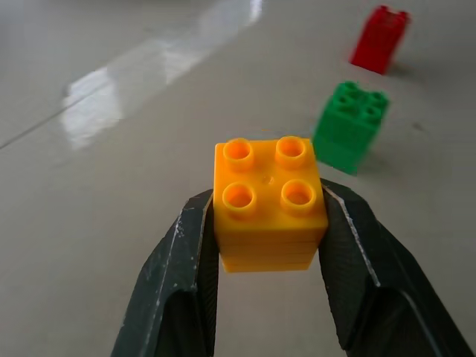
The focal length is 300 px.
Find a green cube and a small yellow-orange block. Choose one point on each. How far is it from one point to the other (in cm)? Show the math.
Green cube: pixel (347, 128), depth ≈ 15.7 cm
Small yellow-orange block: pixel (268, 200), depth ≈ 8.5 cm
Gap across the image ≈ 6.0 cm
Depth gap = 15.7 - 8.5 = 7.2 cm
Total distance = sqrt(gap across the image^2 + depth gap^2) = sqrt(6.0^2 + 7.2^2) = 9.4 cm
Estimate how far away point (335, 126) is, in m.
0.160
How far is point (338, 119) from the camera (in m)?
0.157
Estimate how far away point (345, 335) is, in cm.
6.7
